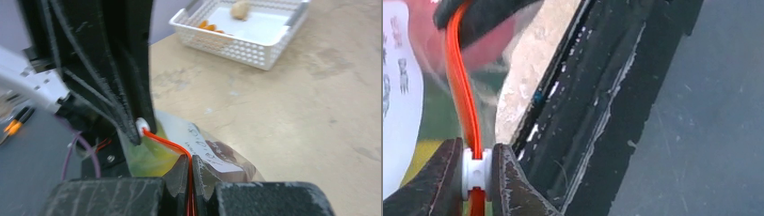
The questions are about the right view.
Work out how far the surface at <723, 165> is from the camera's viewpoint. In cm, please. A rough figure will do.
56 cm.

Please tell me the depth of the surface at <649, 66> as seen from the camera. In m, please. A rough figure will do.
0.50 m.

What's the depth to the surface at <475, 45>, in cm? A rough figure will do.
15 cm.

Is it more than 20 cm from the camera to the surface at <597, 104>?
Yes.

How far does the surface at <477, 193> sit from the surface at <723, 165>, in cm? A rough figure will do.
47 cm.

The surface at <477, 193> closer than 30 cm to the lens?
Yes.

